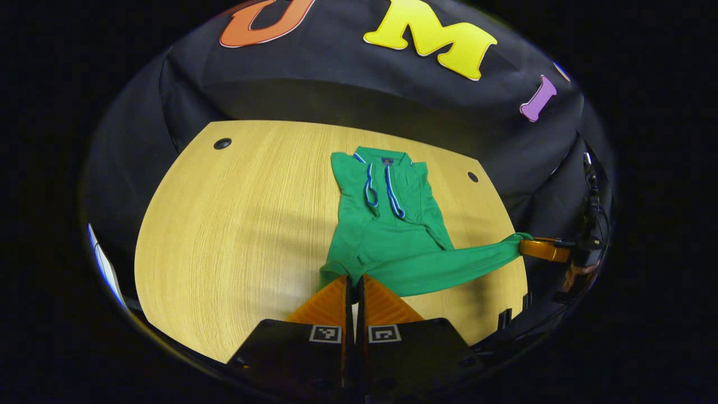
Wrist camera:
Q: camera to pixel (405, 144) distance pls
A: 0.577 m
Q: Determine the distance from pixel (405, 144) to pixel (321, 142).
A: 0.289 m
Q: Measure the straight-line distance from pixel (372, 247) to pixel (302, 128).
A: 0.451 m
